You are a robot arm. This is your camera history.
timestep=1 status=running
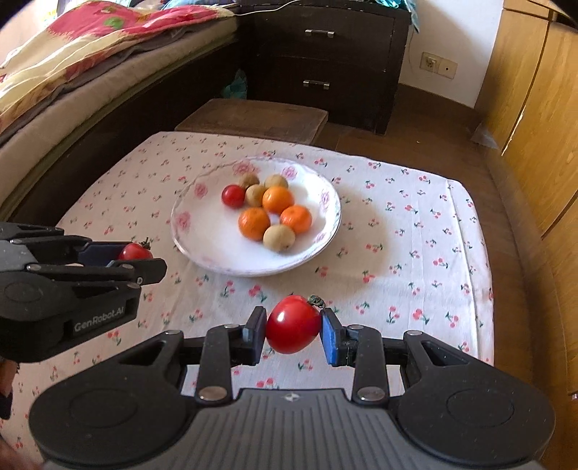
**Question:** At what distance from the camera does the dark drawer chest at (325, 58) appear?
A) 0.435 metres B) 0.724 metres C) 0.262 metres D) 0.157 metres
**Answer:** B

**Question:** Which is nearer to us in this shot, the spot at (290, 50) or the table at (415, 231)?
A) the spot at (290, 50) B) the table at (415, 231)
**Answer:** B

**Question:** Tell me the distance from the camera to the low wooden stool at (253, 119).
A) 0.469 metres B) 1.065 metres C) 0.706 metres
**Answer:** A

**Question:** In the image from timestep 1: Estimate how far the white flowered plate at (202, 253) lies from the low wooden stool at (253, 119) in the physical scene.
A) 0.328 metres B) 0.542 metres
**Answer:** A

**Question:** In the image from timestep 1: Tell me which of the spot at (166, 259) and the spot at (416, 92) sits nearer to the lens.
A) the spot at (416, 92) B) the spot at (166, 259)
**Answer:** B

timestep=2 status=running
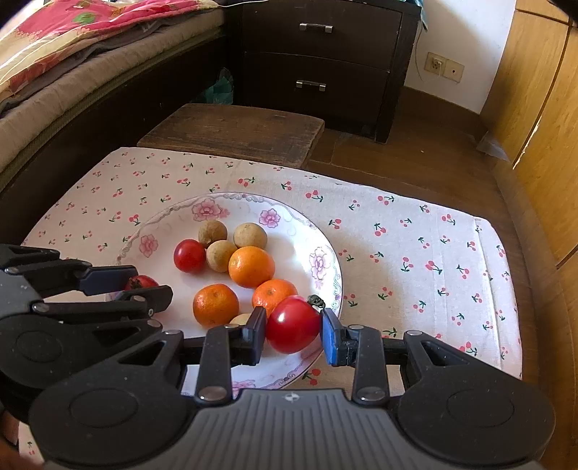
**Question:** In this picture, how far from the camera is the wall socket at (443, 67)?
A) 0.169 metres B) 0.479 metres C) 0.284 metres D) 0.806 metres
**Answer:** D

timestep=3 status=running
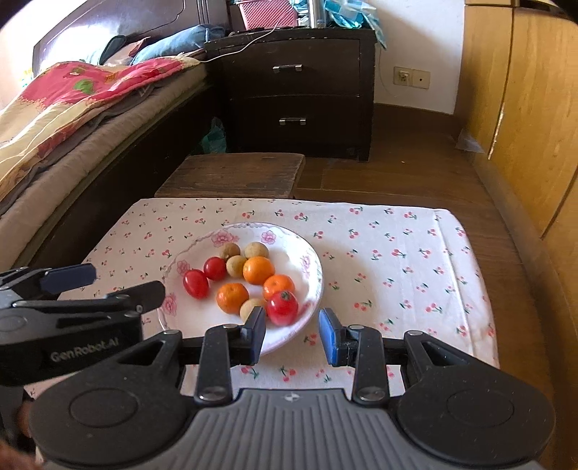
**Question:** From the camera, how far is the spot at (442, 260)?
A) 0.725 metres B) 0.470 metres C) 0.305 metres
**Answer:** C

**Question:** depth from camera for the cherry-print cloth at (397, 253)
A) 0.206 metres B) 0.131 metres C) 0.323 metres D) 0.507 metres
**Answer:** C

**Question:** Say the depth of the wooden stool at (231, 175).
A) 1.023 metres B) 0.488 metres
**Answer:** B

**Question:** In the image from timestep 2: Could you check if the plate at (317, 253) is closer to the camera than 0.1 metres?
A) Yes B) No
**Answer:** B

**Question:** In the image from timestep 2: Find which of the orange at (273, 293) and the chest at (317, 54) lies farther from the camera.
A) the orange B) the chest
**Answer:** B

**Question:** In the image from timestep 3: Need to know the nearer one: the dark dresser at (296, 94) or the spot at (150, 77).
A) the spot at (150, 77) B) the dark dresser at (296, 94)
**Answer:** A

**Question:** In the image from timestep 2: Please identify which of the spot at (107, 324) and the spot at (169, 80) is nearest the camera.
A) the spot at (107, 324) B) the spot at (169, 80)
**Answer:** A

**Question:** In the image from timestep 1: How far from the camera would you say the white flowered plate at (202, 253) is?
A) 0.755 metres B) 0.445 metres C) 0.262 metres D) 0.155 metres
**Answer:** C

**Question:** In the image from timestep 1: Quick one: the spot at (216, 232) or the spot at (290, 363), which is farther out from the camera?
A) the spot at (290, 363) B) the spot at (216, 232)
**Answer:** B

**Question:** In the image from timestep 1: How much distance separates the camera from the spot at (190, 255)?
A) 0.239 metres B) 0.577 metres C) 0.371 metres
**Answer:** A

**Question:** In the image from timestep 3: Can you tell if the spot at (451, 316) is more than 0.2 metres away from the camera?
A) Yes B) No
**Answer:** A

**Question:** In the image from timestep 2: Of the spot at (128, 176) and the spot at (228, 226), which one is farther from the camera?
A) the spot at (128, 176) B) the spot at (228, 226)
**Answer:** A

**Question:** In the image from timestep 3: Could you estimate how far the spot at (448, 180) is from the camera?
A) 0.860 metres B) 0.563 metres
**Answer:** A

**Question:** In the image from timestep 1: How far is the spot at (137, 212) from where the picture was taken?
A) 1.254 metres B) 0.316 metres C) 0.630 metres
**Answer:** B

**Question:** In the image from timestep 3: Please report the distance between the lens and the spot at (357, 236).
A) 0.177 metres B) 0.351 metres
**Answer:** B

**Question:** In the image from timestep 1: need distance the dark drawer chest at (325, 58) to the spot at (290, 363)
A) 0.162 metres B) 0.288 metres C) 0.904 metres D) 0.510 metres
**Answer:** C

